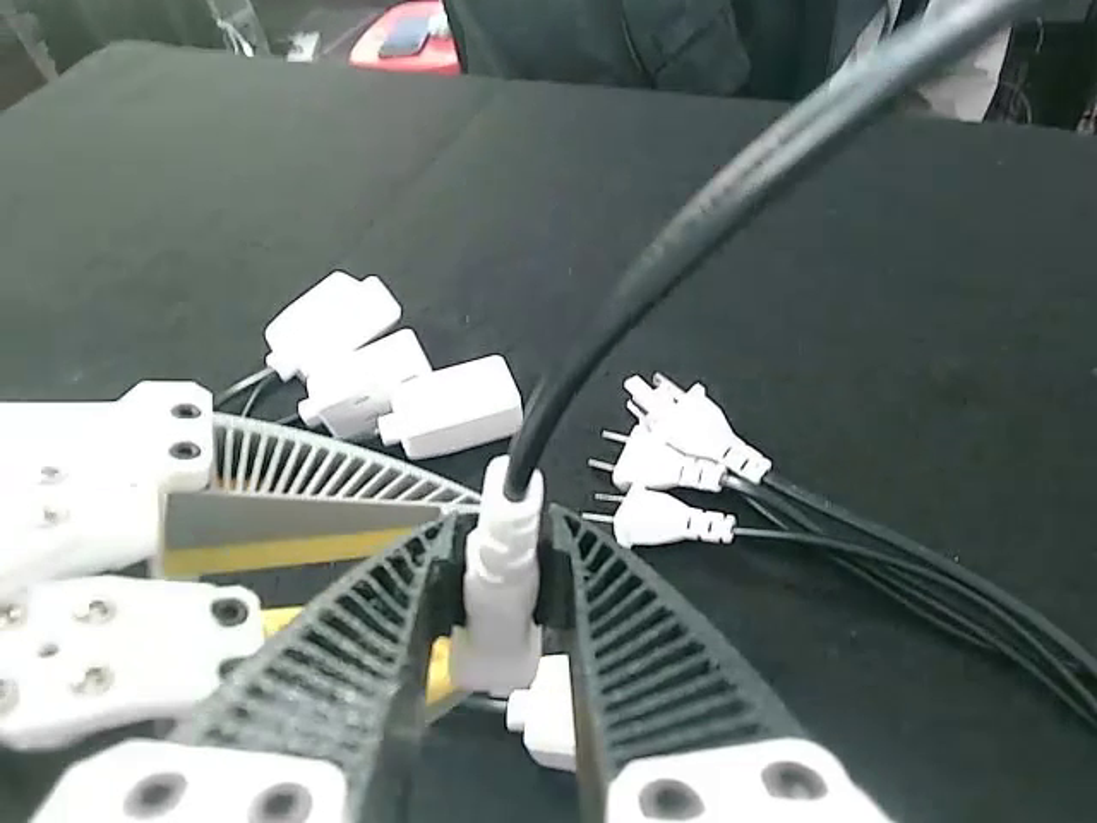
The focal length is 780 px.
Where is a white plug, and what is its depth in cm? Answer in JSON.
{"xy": [345, 312], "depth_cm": 33.3}
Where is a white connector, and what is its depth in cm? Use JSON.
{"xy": [648, 518], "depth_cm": 26.7}
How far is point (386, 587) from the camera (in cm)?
10.7
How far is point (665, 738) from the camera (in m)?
0.08
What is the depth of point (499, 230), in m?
0.38
